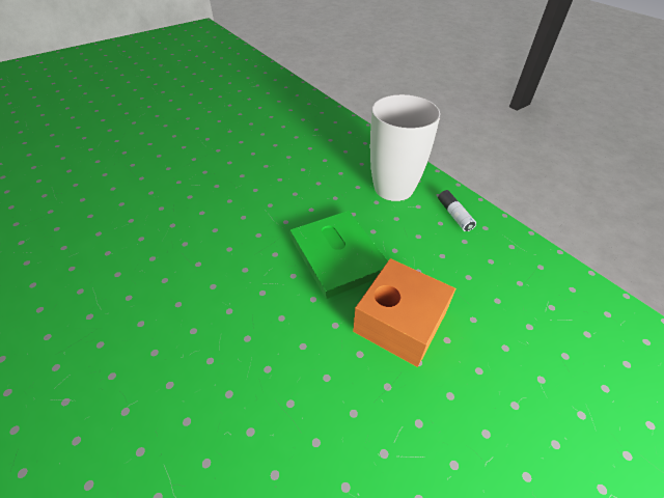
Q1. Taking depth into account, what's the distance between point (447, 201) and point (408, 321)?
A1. 9 inches

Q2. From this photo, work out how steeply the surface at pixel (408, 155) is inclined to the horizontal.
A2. 87 degrees

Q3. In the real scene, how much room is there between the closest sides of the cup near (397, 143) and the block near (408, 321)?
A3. 5 inches

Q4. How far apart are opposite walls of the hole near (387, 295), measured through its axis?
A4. 1 inch

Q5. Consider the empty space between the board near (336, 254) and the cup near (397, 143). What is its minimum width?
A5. 2 inches

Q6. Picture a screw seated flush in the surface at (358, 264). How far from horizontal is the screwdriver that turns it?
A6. 90 degrees

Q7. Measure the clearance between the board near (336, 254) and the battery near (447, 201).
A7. 5 inches

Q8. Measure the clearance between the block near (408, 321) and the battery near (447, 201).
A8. 5 inches

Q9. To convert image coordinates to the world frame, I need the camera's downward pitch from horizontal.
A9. 48 degrees

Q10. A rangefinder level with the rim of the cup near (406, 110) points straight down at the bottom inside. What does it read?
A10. 5 inches

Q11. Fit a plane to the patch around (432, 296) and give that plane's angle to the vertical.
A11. 90 degrees

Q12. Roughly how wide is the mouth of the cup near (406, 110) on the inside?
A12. 3 inches

